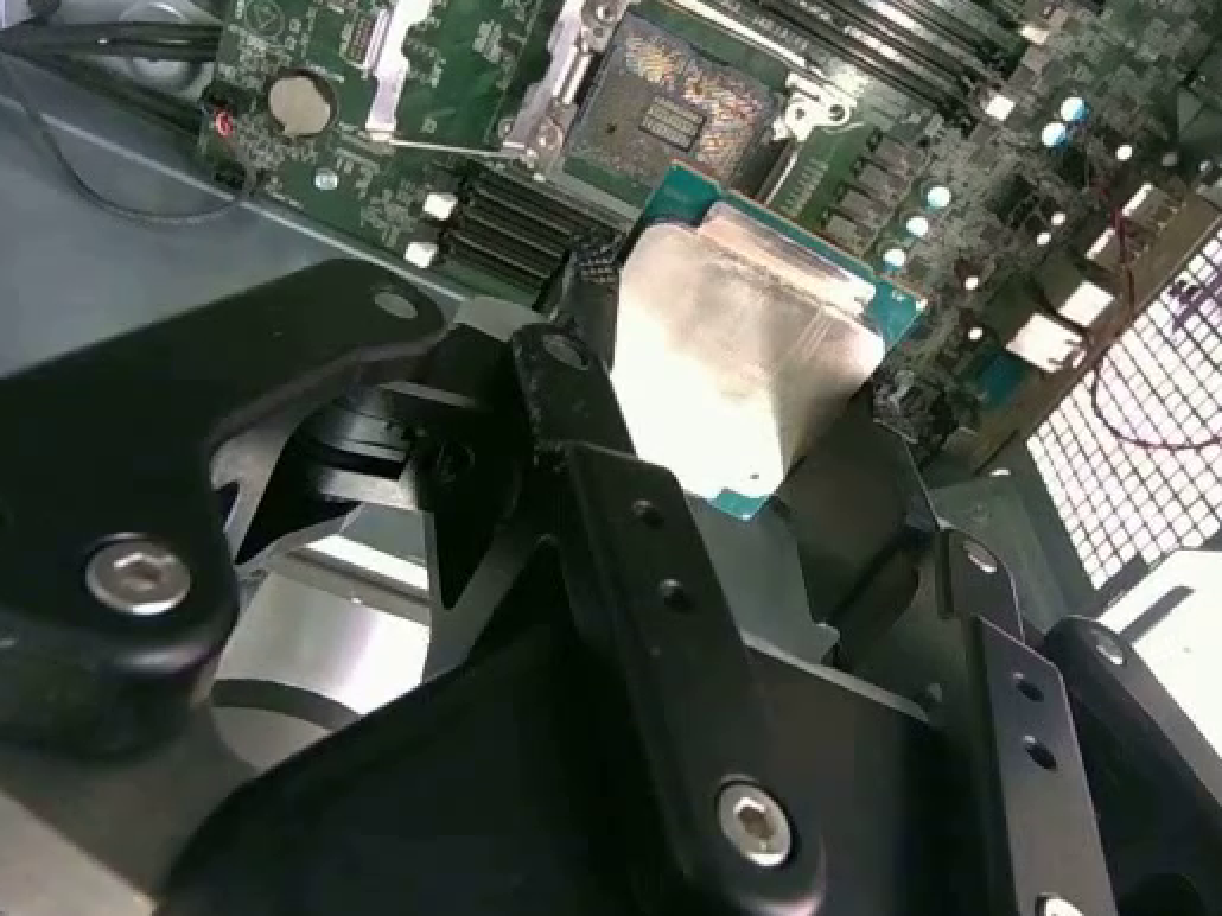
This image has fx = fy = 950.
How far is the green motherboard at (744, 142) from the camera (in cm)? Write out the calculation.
Actual size: about 32.8 cm
Endpoints: (205, 142), (1173, 142)
Apparent size = 1173 - 205 = 968 px
Distance = focal length * actual size / apparent size = 950 * 32.8 / 968 = 32.2 cm
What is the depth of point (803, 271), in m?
0.14
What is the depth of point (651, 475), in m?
0.09
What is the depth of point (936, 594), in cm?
10.9
